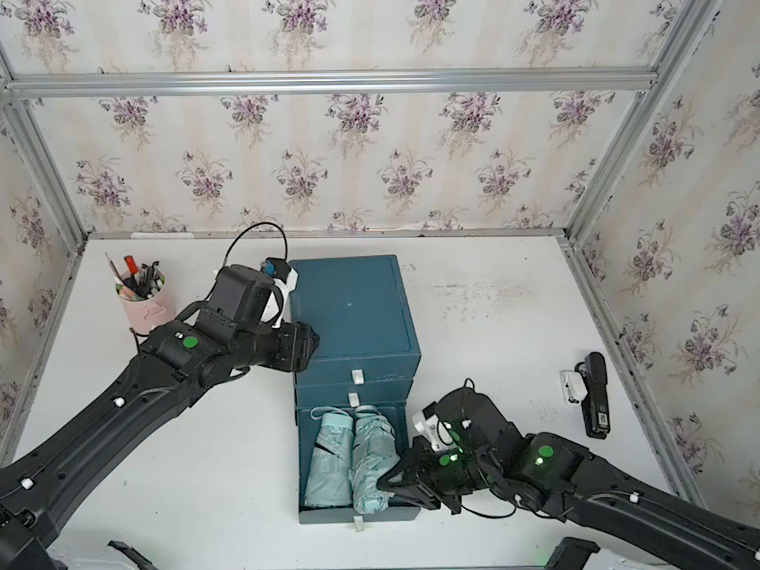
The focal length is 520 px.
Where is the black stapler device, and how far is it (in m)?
(596, 408), 0.914 m
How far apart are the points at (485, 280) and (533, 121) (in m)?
0.340
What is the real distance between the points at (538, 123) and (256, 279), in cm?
78.0
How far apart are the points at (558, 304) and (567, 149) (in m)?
0.328
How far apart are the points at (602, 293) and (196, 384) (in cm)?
100.1
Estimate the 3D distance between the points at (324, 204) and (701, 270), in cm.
73.4
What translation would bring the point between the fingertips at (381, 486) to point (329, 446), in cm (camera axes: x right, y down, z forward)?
-7.1, -2.6, 10.4
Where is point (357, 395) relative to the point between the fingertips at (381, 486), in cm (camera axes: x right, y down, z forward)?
-2.8, -11.6, 7.5
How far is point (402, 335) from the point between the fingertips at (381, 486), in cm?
22.3
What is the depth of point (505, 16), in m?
0.911
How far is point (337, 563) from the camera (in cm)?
78.7
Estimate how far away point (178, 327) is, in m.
0.562
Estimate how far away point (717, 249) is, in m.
0.889
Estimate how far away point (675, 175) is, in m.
0.973
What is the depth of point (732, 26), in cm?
83.2
